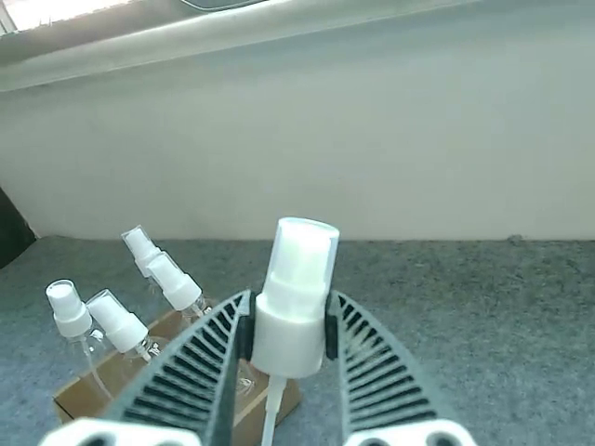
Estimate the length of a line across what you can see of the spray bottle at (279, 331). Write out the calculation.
True size ≈ 2.0 cm
Endpoints: (255, 328), (323, 337)
Apparent size = √((323 − 255)² + (337 − 328)²) = 69 px
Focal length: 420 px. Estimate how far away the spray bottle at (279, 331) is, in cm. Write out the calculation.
Distance = focal length × true size / apparent size = 420 × 2.0 / 69 = 12.2 cm
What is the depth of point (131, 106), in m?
0.478
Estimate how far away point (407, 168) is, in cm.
41.8
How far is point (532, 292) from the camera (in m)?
0.371
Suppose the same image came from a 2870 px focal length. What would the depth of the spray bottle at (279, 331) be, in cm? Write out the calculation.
Distance = focal length × true size / apparent size = 2870 × 2.0 / 69 = 83.2 cm
